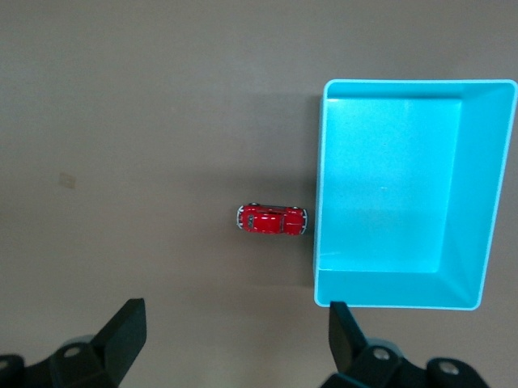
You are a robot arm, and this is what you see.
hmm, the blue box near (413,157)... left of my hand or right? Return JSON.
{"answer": "right"}

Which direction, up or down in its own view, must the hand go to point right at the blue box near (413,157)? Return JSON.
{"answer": "up"}

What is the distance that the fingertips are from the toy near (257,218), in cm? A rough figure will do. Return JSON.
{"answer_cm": 34}

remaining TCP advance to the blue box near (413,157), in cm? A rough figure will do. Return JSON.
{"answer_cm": 35}

